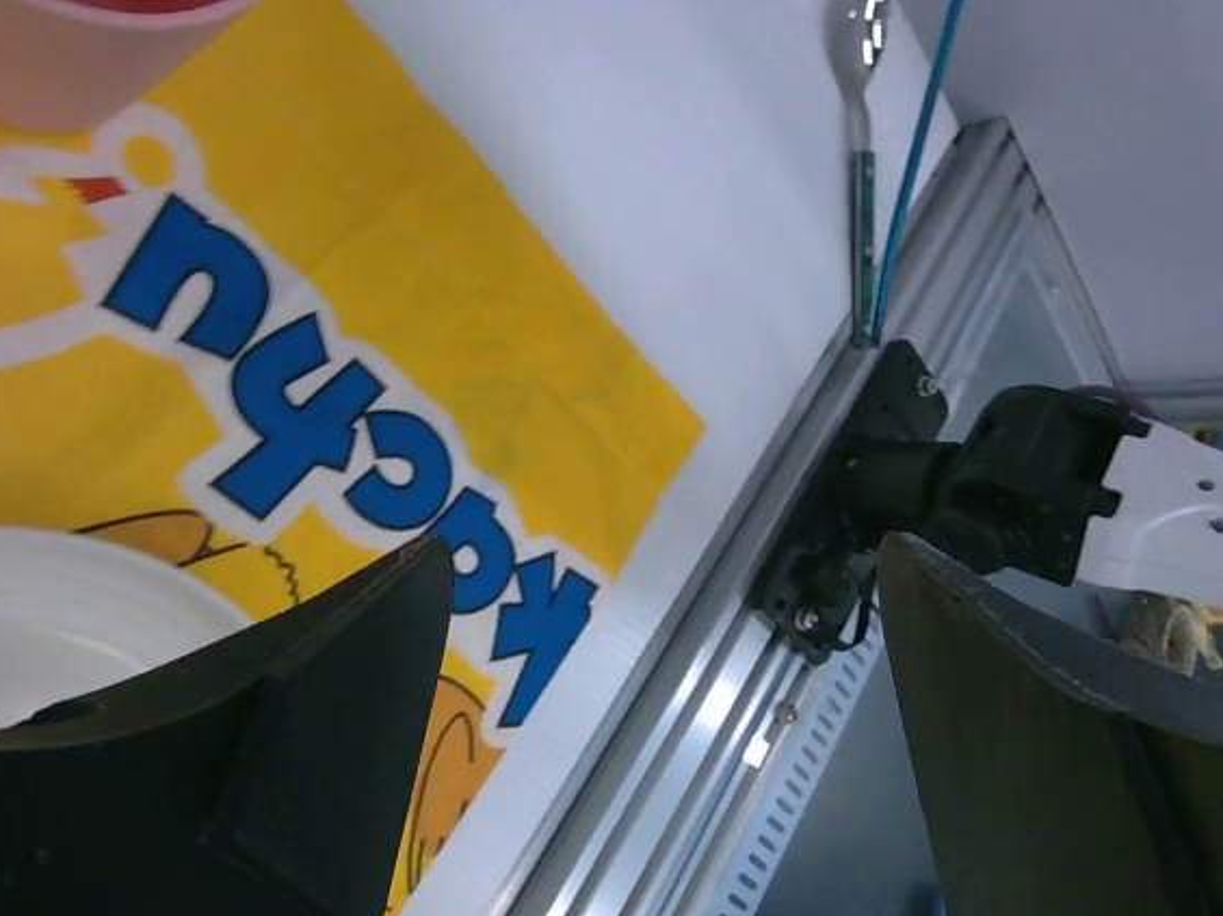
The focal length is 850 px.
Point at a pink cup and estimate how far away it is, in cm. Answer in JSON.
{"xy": [74, 20], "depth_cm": 15.4}
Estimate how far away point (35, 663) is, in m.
0.247
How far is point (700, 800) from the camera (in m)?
0.429
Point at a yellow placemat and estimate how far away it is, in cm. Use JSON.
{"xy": [271, 341], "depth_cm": 29.1}
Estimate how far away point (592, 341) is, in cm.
37.9
